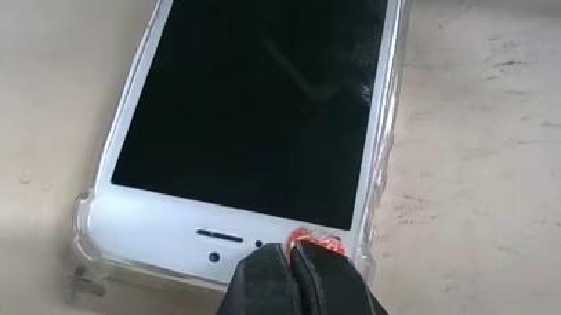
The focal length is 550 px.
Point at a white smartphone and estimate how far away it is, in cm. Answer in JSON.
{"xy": [253, 120], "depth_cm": 11.9}
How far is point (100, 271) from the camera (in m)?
0.110
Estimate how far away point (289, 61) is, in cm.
12.5
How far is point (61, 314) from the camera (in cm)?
10.5
